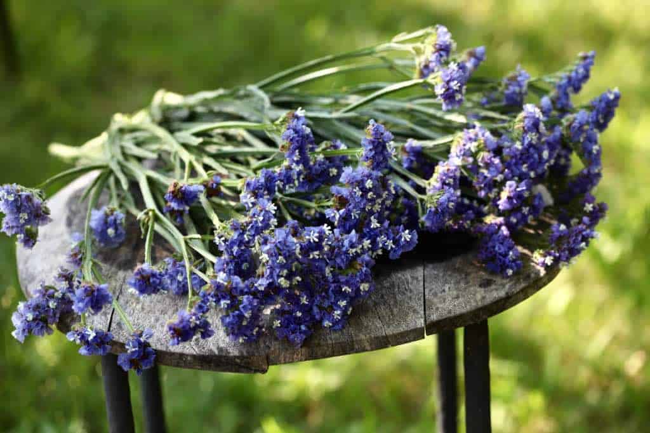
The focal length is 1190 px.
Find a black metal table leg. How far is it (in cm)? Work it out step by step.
Position in the image: (477, 378)
Endpoints: (477, 323), (477, 432)
Size in pixels = 432 - 323 = 109 px
Real size ~ 8.0 cm
Distance from the camera = focal length * real size / size in pixels = 1190 * 8.0 / 109 = 87.3 cm
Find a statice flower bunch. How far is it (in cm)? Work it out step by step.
Position in the image: (318, 193)
Endpoints: (18, 307), (610, 120)
Size in pixels = sqrt((610 - 18)**2 + (307 - 120)**2) = 621 px
Real size ~ 43.0 cm
Distance from the camera = focal length * real size / size in pixels = 1190 * 43.0 / 621 = 82.4 cm
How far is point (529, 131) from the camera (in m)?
0.817
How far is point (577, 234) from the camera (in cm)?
82.1
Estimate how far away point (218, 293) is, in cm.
74.5
